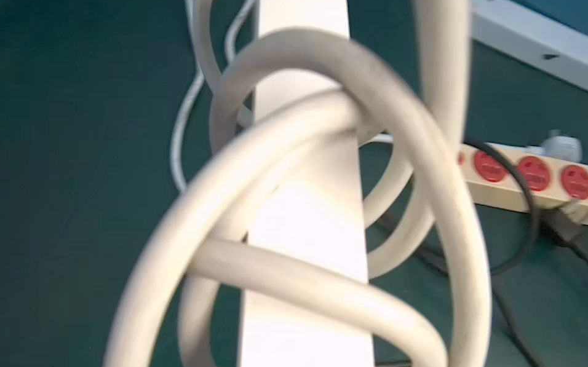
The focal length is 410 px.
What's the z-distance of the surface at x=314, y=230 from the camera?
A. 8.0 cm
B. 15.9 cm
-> A. 8.0 cm
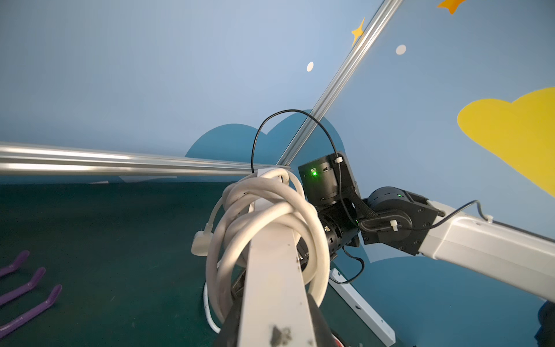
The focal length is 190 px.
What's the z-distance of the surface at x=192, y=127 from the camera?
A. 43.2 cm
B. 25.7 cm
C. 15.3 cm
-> A. 43.2 cm
